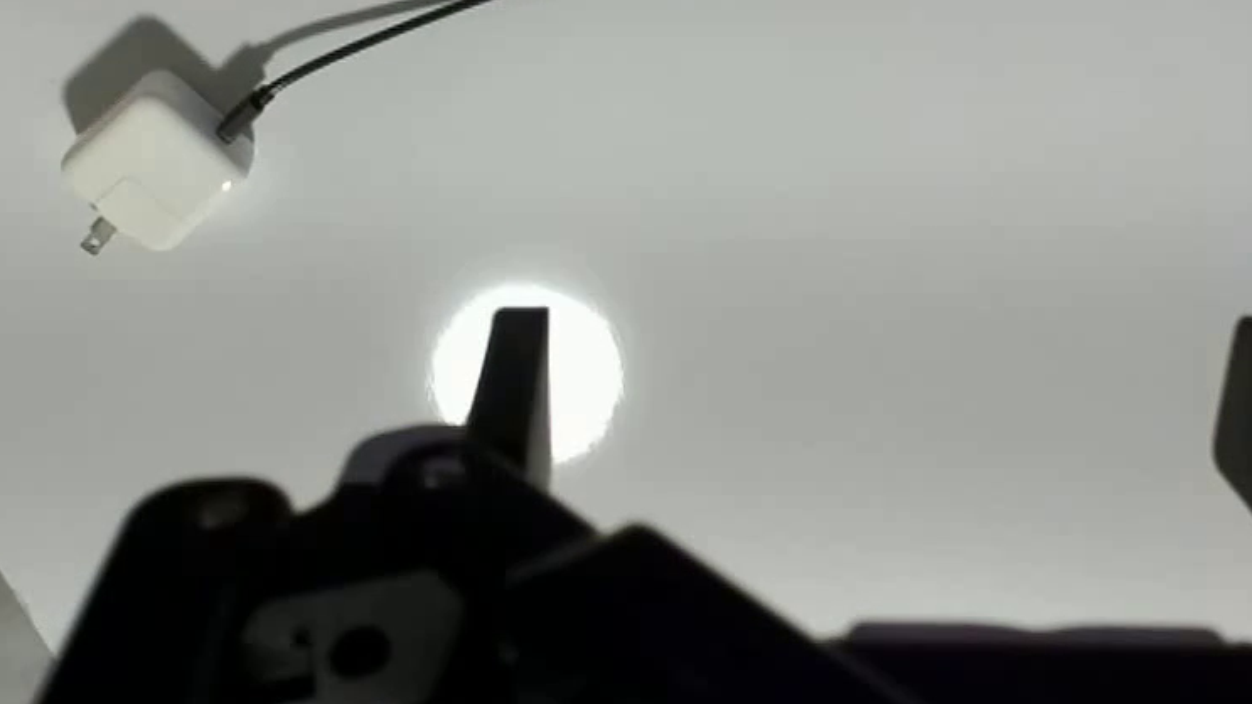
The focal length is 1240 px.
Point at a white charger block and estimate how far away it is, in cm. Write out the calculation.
Location: (154, 167)
Endpoints: (95, 123), (196, 223)
Size in pixels = sqrt((196 - 95)**2 + (223 - 123)**2) = 142 px
True size ~ 4.4 cm
Distance = focal length * true size / size in pixels = 1240 * 4.4 / 142 = 38.4 cm
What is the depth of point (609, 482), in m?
0.52
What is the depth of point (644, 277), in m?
0.48
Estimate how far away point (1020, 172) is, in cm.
48.3
